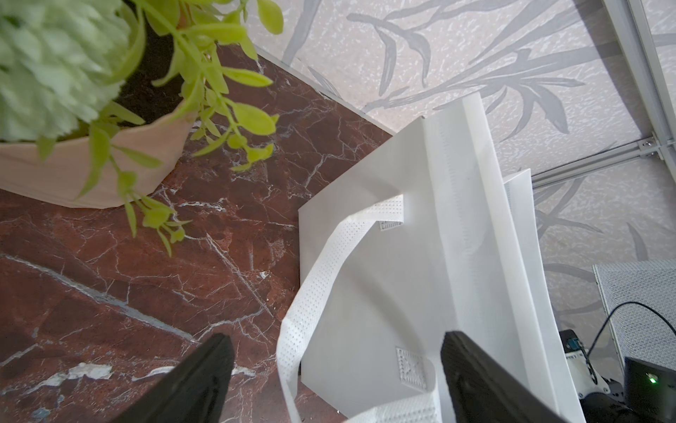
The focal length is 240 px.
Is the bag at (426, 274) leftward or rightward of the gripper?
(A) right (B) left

A

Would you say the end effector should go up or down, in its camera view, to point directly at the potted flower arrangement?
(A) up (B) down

A

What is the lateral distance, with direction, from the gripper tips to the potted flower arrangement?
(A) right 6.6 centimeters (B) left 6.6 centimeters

B

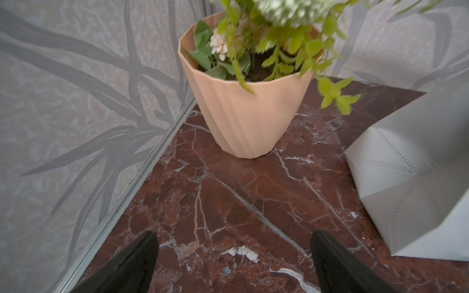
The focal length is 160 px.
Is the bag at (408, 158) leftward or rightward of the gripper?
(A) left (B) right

B

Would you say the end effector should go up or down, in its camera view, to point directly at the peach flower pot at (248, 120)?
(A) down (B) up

B

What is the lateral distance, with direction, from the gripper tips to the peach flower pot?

right 2.0 centimeters

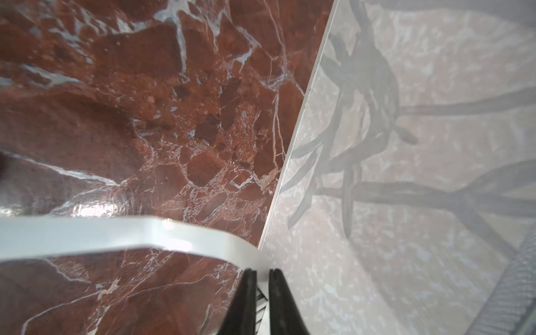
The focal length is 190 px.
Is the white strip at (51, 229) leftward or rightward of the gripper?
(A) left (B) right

A

